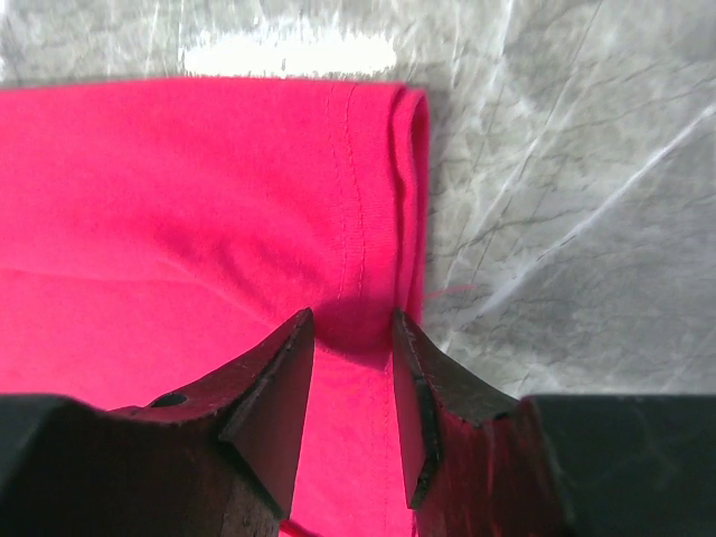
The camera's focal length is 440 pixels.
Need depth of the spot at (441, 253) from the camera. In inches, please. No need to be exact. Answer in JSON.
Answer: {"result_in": 6}
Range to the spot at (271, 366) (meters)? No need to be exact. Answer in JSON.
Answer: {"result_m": 0.10}
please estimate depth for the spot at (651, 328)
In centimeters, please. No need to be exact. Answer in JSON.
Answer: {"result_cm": 13}
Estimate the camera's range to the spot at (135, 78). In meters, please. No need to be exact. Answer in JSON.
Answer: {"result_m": 0.16}
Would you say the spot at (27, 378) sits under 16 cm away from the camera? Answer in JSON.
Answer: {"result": false}
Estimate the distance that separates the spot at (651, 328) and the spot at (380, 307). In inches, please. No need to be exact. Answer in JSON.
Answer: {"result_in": 3}
